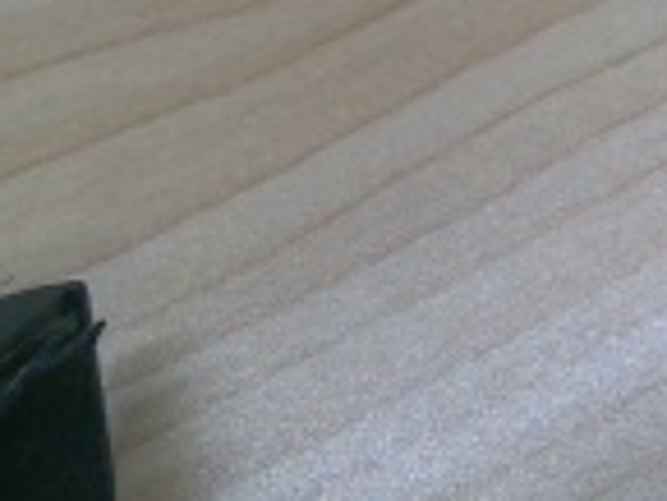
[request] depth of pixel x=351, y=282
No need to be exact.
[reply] Around 107 mm.
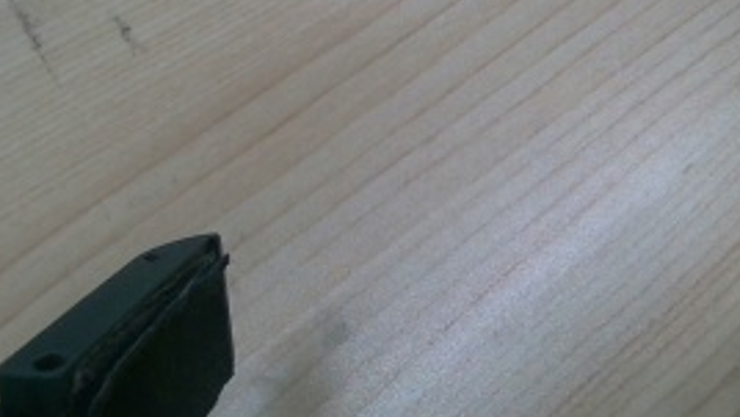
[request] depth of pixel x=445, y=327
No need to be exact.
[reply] Around 122 mm.
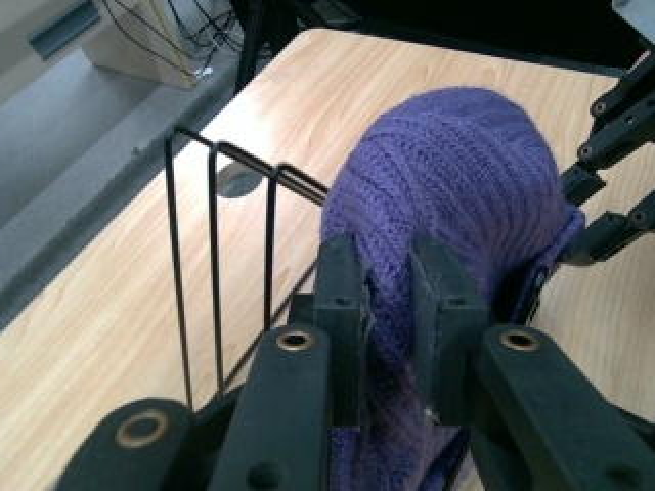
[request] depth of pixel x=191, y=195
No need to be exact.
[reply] Around 420 mm.
